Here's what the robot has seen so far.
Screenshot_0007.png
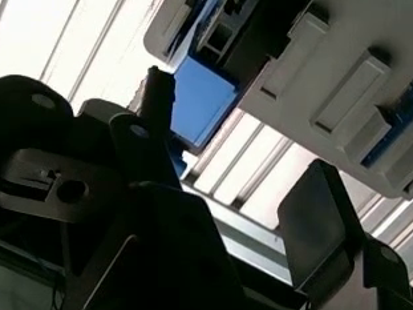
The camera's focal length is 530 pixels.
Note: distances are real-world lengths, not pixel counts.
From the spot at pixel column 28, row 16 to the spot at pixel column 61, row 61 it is 3.4 centimetres.
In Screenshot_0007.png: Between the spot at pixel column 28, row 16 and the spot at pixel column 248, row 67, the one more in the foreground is the spot at pixel column 248, row 67.
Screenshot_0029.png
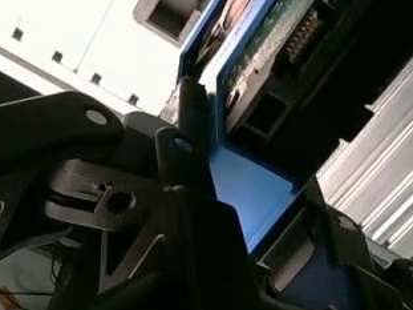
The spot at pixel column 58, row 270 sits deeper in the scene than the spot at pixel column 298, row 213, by 131.5 centimetres.
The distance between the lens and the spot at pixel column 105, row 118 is 11.1 centimetres.
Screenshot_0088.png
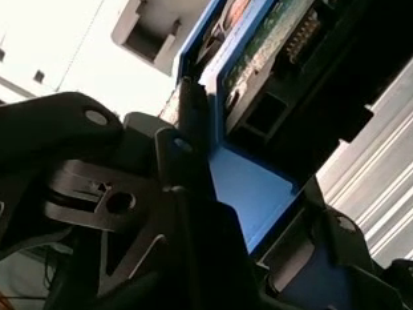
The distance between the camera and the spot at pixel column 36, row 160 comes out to 9.3 centimetres.
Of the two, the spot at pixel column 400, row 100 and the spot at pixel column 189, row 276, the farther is the spot at pixel column 400, row 100.
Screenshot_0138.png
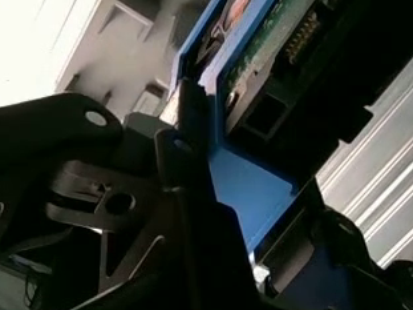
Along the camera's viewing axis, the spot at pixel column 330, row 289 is 10.5 centimetres out.
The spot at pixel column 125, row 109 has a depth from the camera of 49.9 centimetres.
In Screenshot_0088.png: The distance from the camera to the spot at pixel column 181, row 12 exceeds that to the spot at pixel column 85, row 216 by 34.8 centimetres.
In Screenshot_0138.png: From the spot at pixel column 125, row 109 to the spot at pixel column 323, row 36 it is 39.1 centimetres.
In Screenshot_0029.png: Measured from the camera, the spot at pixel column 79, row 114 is 10.8 centimetres away.
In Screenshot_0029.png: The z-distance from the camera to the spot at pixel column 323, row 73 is 11.7 centimetres.
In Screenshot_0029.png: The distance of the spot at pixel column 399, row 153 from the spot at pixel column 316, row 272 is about 44.6 centimetres.
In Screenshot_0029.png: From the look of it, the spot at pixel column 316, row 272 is 11.3 centimetres from the camera.
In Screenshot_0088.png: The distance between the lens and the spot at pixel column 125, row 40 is 43.9 centimetres.
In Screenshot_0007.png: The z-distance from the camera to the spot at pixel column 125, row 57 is 33.8 centimetres.
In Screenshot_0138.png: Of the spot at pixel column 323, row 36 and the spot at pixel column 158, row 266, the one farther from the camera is the spot at pixel column 323, row 36.
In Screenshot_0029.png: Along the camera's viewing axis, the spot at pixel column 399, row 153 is 52.6 centimetres out.
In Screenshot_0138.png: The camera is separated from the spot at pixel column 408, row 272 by 12.0 centimetres.
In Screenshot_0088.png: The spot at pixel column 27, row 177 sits 9.4 centimetres from the camera.
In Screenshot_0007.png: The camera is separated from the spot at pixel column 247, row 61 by 17.6 centimetres.
